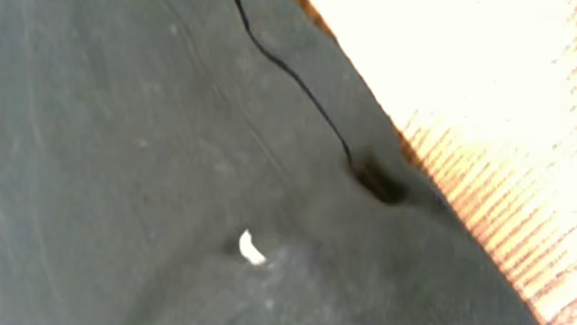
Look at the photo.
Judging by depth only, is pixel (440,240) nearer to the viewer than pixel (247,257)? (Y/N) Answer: Y
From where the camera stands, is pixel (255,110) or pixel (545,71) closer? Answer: pixel (545,71)
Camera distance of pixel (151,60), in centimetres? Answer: 15.6 cm
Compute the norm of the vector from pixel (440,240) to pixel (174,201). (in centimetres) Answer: 9.5 cm
